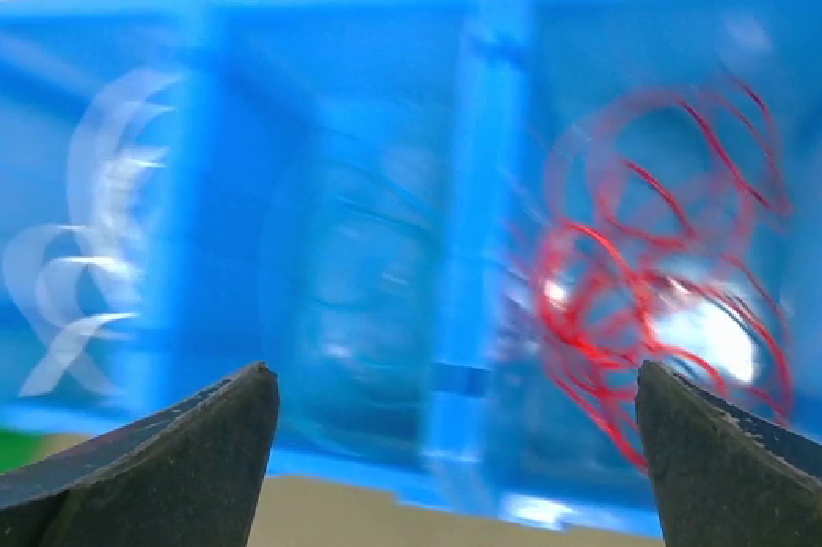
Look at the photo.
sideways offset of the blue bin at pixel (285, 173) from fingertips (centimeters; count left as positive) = 10
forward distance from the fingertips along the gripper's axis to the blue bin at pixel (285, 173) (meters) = 0.20
